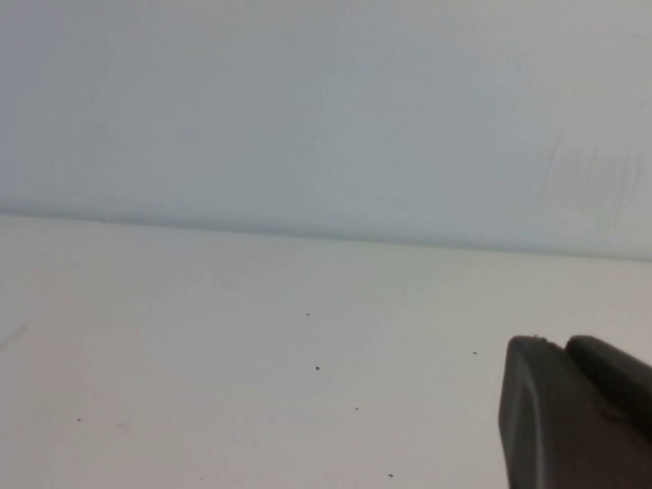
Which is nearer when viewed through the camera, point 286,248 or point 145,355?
point 145,355

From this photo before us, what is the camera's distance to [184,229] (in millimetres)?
745

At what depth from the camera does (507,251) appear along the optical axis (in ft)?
2.436

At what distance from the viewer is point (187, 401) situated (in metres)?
0.426

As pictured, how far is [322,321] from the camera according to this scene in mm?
543

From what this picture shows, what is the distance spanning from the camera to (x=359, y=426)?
0.409m

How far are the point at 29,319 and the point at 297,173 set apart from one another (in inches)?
12.77

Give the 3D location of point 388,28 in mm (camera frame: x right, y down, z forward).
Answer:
(68, -230, 633)

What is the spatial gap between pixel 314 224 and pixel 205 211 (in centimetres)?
13.2

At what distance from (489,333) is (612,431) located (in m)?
0.474

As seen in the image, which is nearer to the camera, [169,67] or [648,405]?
[648,405]

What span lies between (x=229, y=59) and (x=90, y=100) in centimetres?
16.3

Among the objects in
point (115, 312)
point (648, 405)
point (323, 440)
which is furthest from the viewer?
point (115, 312)

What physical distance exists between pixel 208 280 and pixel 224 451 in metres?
0.256

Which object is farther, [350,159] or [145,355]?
[350,159]

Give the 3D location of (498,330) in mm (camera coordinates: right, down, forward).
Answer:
(155, 68, 541)

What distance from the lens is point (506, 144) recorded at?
2.256 ft

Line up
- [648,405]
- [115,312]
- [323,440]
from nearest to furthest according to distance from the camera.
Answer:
1. [648,405]
2. [323,440]
3. [115,312]

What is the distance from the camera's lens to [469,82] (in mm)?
657

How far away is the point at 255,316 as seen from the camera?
1.796ft

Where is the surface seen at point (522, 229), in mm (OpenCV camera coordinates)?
(238, -27, 734)

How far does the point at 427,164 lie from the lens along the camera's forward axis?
0.702 meters

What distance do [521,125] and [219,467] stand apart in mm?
494
